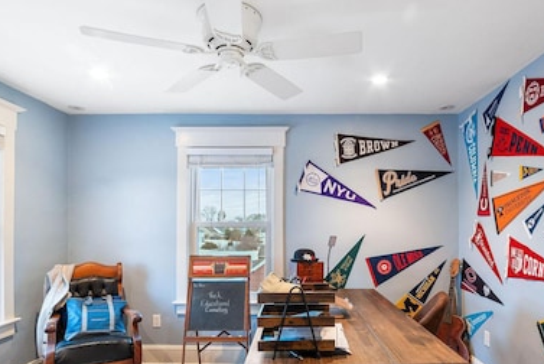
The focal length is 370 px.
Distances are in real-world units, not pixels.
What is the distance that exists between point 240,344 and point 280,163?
5.64 ft

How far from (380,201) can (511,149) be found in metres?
1.24

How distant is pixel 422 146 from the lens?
351 cm

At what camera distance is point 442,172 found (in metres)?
3.45

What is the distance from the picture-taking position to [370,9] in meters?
1.92

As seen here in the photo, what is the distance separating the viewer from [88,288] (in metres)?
3.29

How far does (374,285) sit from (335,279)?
38 cm

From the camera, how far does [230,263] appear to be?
132 inches

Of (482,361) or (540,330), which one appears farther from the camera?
(482,361)

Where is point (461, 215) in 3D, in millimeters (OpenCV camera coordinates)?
(1827, 331, 3342)

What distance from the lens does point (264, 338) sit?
1.58 m

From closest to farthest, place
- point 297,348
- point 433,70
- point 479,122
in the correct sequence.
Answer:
1. point 297,348
2. point 433,70
3. point 479,122

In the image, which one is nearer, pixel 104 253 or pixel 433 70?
pixel 433 70

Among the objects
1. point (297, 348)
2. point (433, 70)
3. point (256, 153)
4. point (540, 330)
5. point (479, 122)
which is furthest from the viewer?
point (256, 153)

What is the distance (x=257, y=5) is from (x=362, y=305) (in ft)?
6.44

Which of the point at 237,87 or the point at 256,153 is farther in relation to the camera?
the point at 256,153

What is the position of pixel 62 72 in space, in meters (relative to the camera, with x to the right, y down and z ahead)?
(-1.45, -0.75, 2.87)

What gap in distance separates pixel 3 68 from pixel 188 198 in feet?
5.35

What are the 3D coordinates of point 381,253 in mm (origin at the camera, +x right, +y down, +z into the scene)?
(1085, 703, 3441)

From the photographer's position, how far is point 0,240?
3.04 metres

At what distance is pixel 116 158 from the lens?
12.4 feet

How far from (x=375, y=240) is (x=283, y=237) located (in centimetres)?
90

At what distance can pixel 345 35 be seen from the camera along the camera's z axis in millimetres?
1642
